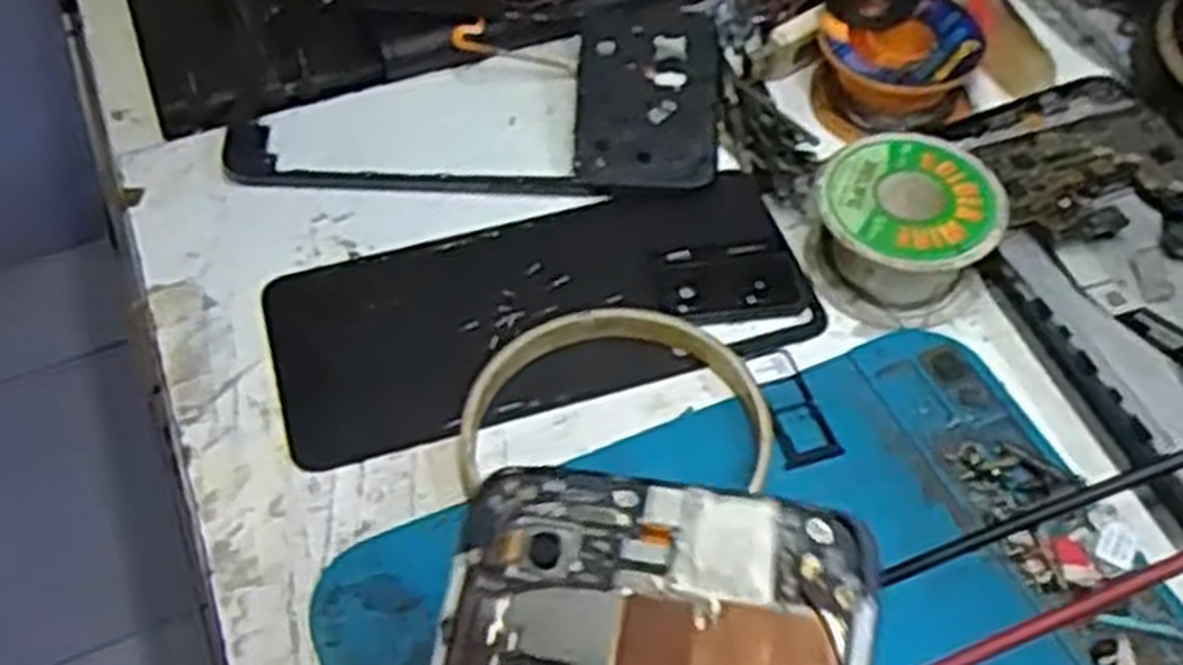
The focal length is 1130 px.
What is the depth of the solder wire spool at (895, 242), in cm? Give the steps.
Edge pixels: (809, 230), (1006, 230)
Actual size: about 5.9 cm
Size in pixels = 1006 - 809 = 197 px
Depth = focal length * actual size / size in pixels = 1130 * 5.9 / 197 = 33.8 cm
